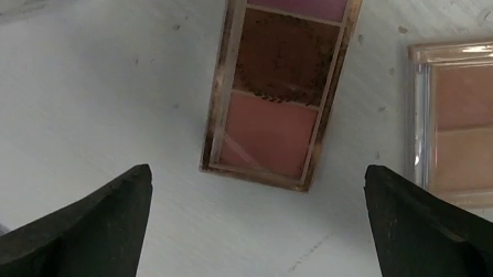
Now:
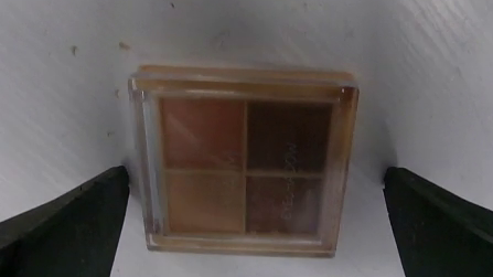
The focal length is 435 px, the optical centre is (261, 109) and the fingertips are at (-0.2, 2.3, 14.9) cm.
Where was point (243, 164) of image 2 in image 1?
out of view
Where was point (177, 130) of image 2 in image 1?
[449, 96]
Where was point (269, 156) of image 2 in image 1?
out of view
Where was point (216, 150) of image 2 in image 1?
[481, 110]
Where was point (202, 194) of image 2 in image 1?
[466, 152]
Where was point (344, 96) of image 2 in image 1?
out of view
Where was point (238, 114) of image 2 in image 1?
out of view
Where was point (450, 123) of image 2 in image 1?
out of view
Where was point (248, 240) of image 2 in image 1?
out of view
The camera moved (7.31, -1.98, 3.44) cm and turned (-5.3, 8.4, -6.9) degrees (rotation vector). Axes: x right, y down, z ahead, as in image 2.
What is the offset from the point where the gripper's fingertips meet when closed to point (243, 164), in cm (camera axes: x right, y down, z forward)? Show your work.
In image 1: out of view, so can't triangulate
Estimated depth: about 14.0 cm
Right of the camera = (x - centre x) * depth / focal length = (243 - 261) * 14.0 / 435 = -0.6 cm
Down from the camera = (y - centre y) * depth / focal length = (164 - 109) * 14.0 / 435 = 1.8 cm
Offset = (right, down, depth) - fingertips = (-0.6, 1.8, 14.0) - (-0.2, 2.3, 14.9) = (-0.4, -0.5, -0.9) cm
Is that point where the fingertips would close? maybe
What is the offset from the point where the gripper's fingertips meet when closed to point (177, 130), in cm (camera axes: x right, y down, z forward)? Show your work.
In image 1: (449, 96)
Lens distortion: small
Corrected for the turn = (449, 96) rotated by (5.3, -8.4, 6.9) degrees = (381, 75)
Shift in x = 381 - 177 = 204 px
Pixels from centre = 381 - 261 = 120 px
Depth = (focal length * move right - pixels from centre * move ahead) / shift = (435 * 7.31 - 120 * 3.44) / 204 = (3179.85 - 412.8) / 204 = 2767.05 / 204 = 13.6 cm
Right of the camera = (x - centre x) * depth / focal length = (177 - 261) * 13.6 / 435 = -2.6 cm
Down from the camera = (y - centre y) * depth / focal length = (130 - 109) * 13.6 / 435 = 0.7 cm
Offset = (right, down, depth) - fingertips = (-2.6, 0.7, 13.6) - (-0.2, 2.3, 14.9) = (-2.4, -1.6, -1.3) cm
Is that point where the fingertips would close? no
